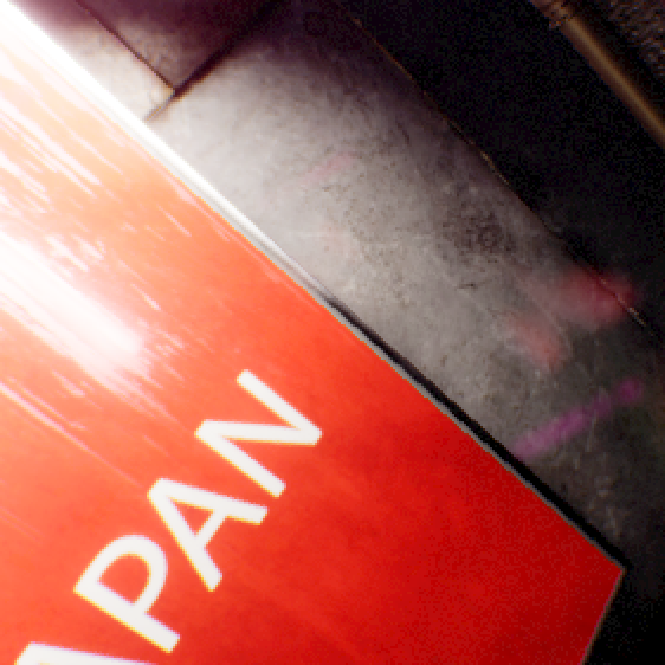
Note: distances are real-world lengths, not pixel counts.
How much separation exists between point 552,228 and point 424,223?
1047 millimetres

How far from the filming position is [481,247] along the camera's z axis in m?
4.86

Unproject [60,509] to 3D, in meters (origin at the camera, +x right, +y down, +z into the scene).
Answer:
(-1.02, 0.67, 3.13)

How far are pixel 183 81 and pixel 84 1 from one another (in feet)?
2.00

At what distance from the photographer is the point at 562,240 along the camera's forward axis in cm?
515

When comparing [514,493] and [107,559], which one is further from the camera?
[514,493]

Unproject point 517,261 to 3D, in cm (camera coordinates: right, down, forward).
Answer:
(127, -49, 497)

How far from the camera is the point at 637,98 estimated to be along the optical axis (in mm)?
3609

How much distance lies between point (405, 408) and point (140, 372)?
1.27m

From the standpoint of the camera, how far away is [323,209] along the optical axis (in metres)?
4.43

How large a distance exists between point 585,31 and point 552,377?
7.64ft

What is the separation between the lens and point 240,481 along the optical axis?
3.42 meters

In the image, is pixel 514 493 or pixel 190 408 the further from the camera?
pixel 514 493

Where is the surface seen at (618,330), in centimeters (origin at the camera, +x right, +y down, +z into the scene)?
(209, -3, 527)

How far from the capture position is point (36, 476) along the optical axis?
3.11 m

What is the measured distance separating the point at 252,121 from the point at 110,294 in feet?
5.04

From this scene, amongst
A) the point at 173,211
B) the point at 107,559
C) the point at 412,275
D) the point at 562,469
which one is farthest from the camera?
the point at 562,469

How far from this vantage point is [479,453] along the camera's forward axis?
12.8ft

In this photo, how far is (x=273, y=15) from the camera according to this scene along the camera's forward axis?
174 inches

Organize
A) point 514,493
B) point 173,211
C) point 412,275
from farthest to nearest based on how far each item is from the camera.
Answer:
point 412,275, point 514,493, point 173,211

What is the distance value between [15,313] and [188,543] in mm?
1157

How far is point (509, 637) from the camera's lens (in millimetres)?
3881
